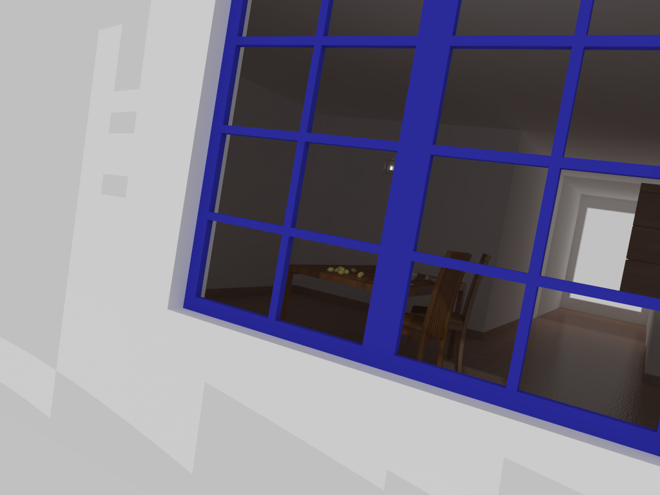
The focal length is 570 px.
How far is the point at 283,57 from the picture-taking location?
5.18 meters

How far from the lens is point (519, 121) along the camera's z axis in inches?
243

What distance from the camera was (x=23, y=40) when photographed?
269 cm

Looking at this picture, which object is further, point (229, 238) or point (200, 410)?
point (229, 238)

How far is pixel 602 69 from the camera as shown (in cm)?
403

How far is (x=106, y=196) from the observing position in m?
2.38

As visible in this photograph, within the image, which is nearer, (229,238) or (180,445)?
(180,445)

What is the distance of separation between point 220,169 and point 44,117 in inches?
39.0

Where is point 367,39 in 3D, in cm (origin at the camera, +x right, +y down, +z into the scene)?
(12, -69, 190)

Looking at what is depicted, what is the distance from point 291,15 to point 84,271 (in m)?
2.47

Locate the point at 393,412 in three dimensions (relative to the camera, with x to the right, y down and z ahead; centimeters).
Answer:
(19, 50, 172)

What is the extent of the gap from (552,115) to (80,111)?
4.59 m

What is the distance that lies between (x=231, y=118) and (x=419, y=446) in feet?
4.71

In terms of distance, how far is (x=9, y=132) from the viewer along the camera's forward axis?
272 cm

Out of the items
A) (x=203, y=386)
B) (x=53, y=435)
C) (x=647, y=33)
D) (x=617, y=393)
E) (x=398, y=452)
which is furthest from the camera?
(x=617, y=393)

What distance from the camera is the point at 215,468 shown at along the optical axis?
6.72ft

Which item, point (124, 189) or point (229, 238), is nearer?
point (124, 189)

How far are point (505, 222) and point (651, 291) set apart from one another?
1729mm

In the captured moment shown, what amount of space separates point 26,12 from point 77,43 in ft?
1.41

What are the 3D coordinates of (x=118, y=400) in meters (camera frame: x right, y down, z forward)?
(-0.85, 0.62, 2.30)

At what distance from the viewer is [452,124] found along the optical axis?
7.00 metres

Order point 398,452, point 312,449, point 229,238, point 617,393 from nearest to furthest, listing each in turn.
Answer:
1. point 398,452
2. point 312,449
3. point 617,393
4. point 229,238

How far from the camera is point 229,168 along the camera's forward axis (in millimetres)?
6423
